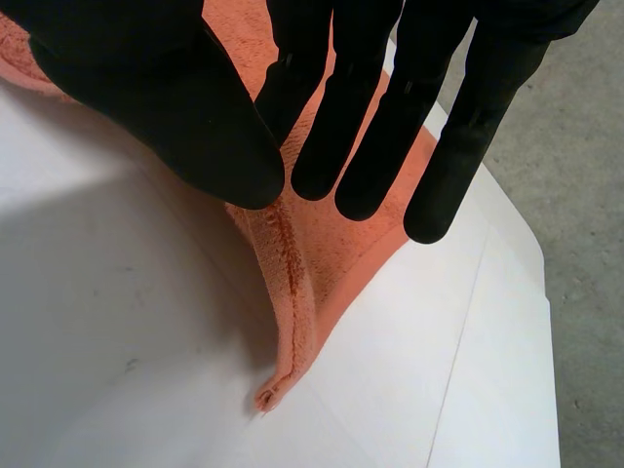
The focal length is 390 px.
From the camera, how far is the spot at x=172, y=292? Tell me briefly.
The camera sees the spot at x=172, y=292 at a depth of 14.9 cm.
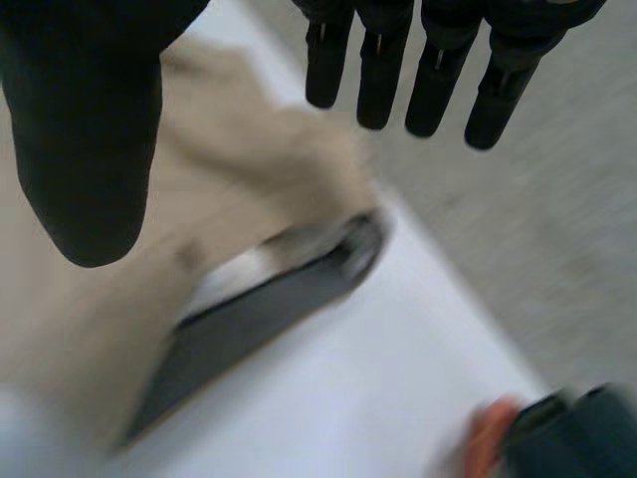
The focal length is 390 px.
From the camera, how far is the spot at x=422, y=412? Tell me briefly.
The camera sees the spot at x=422, y=412 at a depth of 37.7 cm.
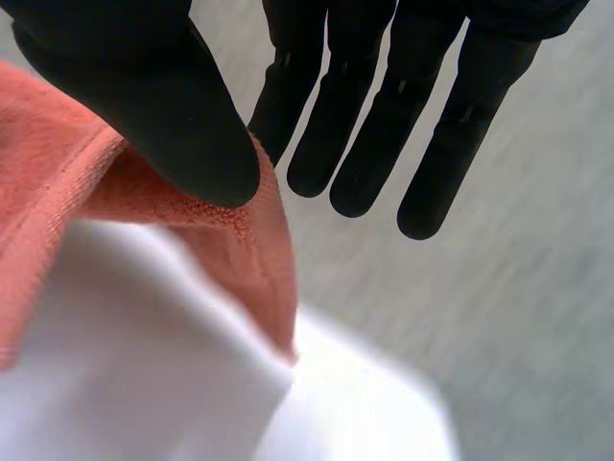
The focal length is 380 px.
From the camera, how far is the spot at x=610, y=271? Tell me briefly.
The camera sees the spot at x=610, y=271 at a depth of 50.2 cm.
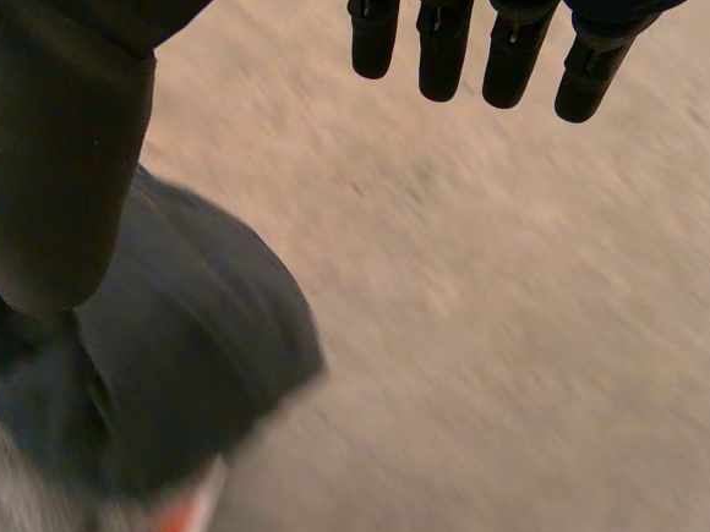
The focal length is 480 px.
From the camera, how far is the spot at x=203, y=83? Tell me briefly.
The camera sees the spot at x=203, y=83 at a depth of 56.9 cm.
